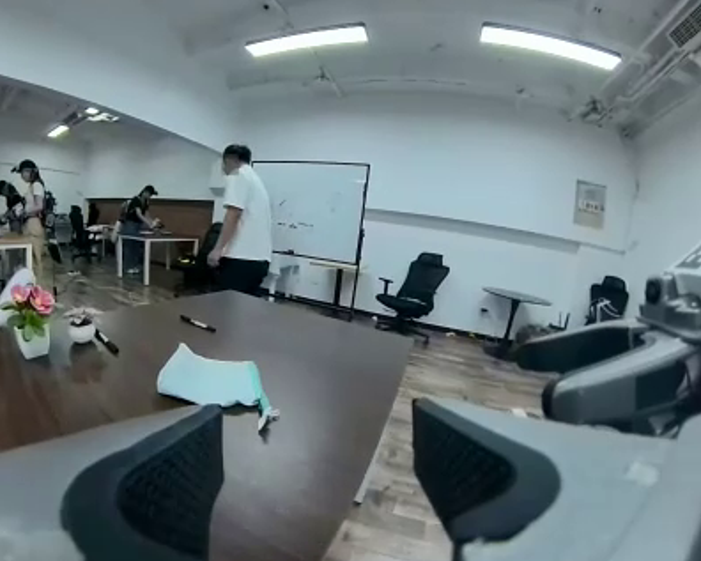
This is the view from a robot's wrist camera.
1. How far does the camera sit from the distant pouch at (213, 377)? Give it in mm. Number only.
419
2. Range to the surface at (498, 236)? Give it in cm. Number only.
295.2
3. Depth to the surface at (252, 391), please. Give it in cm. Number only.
41.1
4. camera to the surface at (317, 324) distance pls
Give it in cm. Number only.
84.9
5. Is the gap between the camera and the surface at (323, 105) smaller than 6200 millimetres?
yep
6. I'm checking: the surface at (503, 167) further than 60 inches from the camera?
yep
